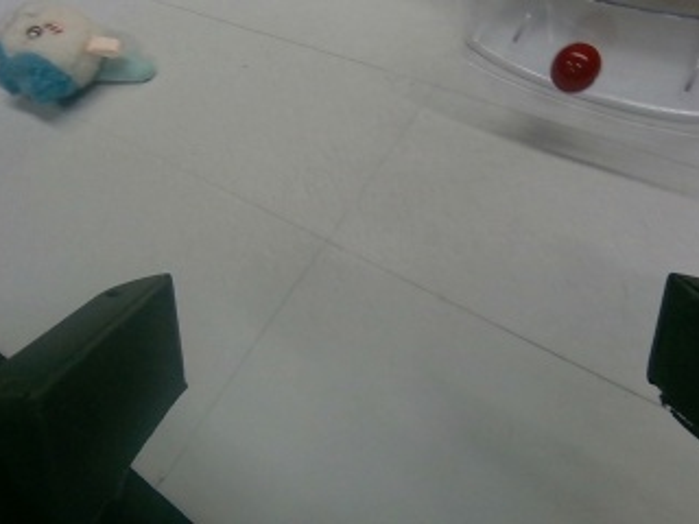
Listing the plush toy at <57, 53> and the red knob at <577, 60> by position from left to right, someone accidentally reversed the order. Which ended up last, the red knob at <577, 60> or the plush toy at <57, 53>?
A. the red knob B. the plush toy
B
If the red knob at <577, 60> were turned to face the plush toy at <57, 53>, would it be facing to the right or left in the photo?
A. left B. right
A
